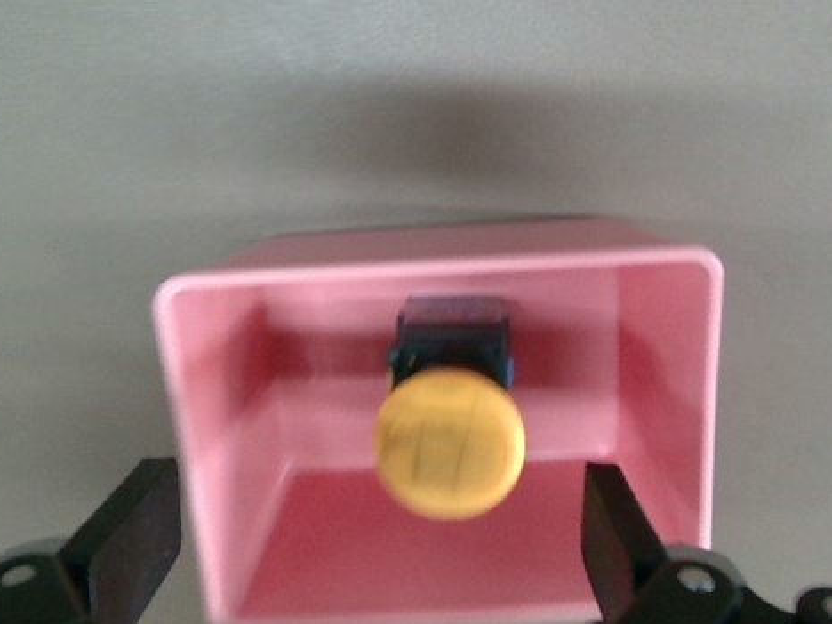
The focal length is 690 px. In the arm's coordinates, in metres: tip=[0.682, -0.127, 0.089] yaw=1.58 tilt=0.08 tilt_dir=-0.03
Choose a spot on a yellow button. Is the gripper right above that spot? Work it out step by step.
Yellow button: at (450, 445)
Where the gripper would land: (390, 457)
Error right in the image ~ 0.016 m
Error up in the image ~ 0.003 m
Image right, in the arm's axes = (cos(yaw), sin(yaw)) = (cos(1.58), sin(1.58)) = (-0.009, 1.000)
Image up, in the arm's axes = (-sin(yaw), cos(yaw)) = (-1.000, -0.009)
Move = error right * image right + error up * image up = 0.016 * (-0.009, 1.000) + 0.003 * (-1.000, -0.009) = (-0.003, 0.016) m
Target = tip + move = (0.682, -0.127) + (-0.003, 0.016) = (0.679, -0.111) m
Distance to move = sqrt((-0.003)**2 + 0.016**2) = 0.016 m
Lined up (within 0.02 m)? 0.016 < 0.02, so yes
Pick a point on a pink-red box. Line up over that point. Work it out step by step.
Pink-red box: at (276, 338)
Where the gripper would land: (390, 457)
Error right in the image ~ -0.045 m
Error up in the image ~ 0.002 m
Image right, in the arm's axes = (cos(yaw), sin(yaw)) = (cos(1.58), sin(1.58)) = (-0.009, 1.000)
Image up, in the arm's axes = (-sin(yaw), cos(yaw)) = (-1.000, -0.009)
Move = error right * image right + error up * image up = -0.045 * (-0.009, 1.000) + 0.002 * (-1.000, -0.009) = (-0.002, -0.045) m
Target = tip + move = (0.682, -0.127) + (-0.002, -0.045) = (0.680, -0.172) m
Distance to move = sqrt((-0.002)**2 + (-0.045)**2) = 0.045 m
Lined up already (within 0.02 m)? 0.045 >= 0.02, so no
